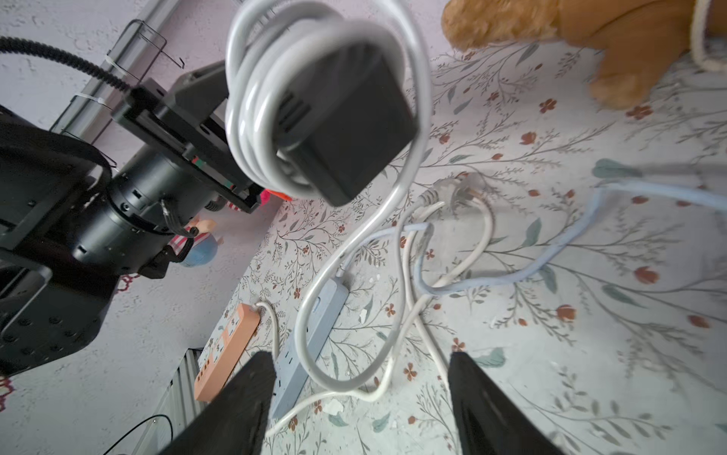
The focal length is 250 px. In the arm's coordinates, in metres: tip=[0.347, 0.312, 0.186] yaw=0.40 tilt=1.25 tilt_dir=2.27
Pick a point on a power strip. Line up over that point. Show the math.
Power strip: at (291, 373)
Where the gripper would land: (505, 406)
Gap right in the picture ≈ -0.236 m
Gap up in the picture ≈ 0.041 m
Picture right, in the arm's axes = (cos(yaw), sin(yaw)) = (cos(0.40), sin(0.40)) = (0.921, 0.389)
Picture up, in the arm's axes = (-sin(yaw), cos(yaw)) = (-0.389, 0.921)
Move = gap right × picture right + gap up × picture up = -0.236 × (0.921, 0.389) + 0.041 × (-0.389, 0.921) = (-0.233, -0.054) m
Goal = tip + move = (0.347, 0.312) + (-0.233, -0.054) = (0.114, 0.258) m
Distance to move = √((-0.233)² + (-0.054)²) = 0.239 m
Lined up before the move (within 0.02 m)? 0.239 ≥ 0.02, so no
